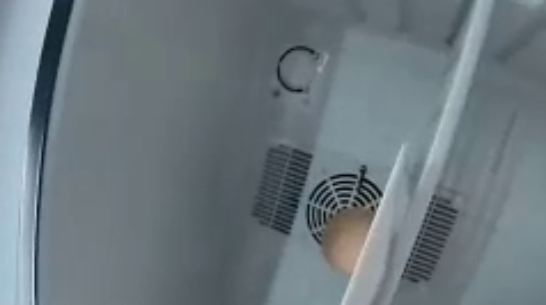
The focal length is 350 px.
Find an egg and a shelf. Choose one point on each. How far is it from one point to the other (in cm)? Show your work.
Egg: pixel (349, 235), depth ~ 19.7 cm
Shelf: pixel (464, 74), depth ~ 14.7 cm
Difference in the image plane ~ 9.2 cm
Depth difference = 19.7 - 14.7 = 5.0 cm
Straight-line distance = sqrt(difference in the image plane**2 + depth difference**2) = sqrt(9.2**2 + 5.0**2) = 10.5 cm
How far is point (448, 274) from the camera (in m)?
0.316
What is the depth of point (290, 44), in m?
0.333
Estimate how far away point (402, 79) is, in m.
0.305
